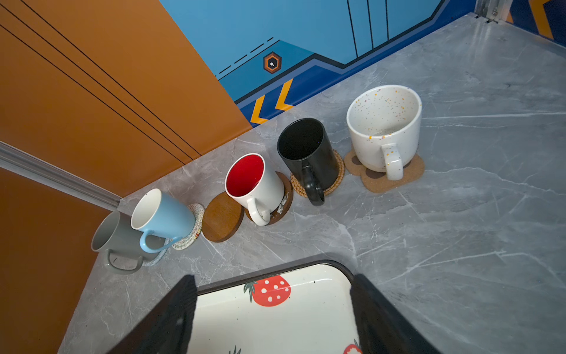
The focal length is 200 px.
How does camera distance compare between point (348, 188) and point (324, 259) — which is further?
point (348, 188)

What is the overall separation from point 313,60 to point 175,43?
0.31 meters

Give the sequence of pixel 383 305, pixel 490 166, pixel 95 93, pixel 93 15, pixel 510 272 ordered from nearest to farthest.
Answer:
pixel 383 305 → pixel 510 272 → pixel 490 166 → pixel 93 15 → pixel 95 93

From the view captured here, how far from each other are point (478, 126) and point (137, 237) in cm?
65.2

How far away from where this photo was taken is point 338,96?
0.47m

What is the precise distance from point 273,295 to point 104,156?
2.148 feet

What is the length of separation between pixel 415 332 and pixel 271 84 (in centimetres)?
52.3

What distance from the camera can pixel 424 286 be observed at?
0.24 meters

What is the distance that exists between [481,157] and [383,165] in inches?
5.10

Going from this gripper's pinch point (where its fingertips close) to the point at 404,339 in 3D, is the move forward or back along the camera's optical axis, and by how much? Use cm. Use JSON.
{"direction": "back", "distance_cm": 3.6}

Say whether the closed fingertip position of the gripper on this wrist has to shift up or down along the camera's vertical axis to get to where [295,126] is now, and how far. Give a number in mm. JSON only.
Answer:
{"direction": "up", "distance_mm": 122}

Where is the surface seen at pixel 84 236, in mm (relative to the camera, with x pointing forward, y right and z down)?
(646, -623, 200)

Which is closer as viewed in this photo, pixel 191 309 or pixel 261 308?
pixel 191 309

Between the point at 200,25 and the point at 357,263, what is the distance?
49.9 cm

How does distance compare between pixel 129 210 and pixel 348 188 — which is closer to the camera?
pixel 348 188

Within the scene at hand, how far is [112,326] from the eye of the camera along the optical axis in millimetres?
439

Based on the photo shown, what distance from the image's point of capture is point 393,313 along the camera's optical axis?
0.07 metres

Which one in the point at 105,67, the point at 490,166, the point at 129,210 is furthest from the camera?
the point at 129,210

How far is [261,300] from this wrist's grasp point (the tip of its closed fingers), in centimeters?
26.1

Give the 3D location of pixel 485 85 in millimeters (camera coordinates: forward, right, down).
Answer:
(324, 341, -131)

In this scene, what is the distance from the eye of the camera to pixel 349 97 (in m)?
0.45

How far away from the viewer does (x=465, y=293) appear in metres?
0.22

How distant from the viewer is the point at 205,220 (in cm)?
45.3

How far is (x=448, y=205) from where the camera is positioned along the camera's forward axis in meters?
0.27

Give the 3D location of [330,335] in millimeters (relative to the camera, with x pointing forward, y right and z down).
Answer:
(251, 69, 194)

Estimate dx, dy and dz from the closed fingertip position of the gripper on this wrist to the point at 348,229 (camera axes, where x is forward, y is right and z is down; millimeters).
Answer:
(215, 114, 34)

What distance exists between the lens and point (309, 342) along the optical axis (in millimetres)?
257
